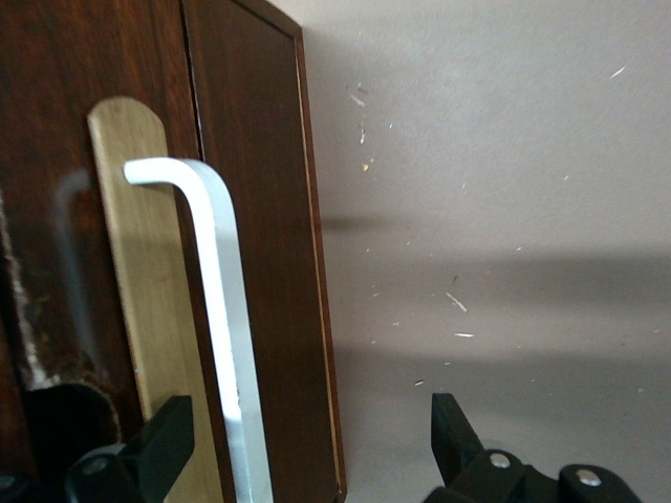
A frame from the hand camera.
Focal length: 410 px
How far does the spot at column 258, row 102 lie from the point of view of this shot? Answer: Roughly 21.4 cm from the viewpoint.
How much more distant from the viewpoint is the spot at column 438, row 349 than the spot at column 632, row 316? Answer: Approximately 4.5 cm.
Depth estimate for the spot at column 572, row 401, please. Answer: It's roughly 24.4 cm from the lens.
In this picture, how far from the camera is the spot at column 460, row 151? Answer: It's roughly 24.0 cm from the lens.
